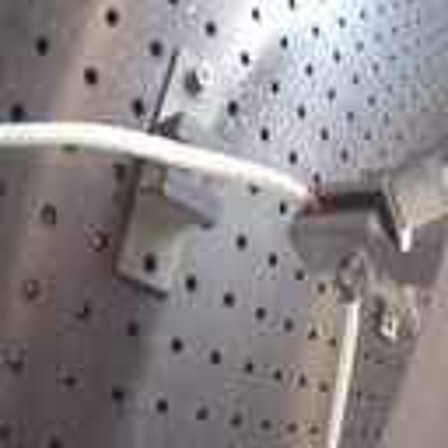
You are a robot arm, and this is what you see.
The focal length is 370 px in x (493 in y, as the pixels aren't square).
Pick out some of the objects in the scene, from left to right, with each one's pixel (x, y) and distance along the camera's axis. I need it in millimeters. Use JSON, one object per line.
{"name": "gray plastic bracket", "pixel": [166, 201], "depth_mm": 152}
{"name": "metal screw", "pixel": [204, 75], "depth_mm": 180}

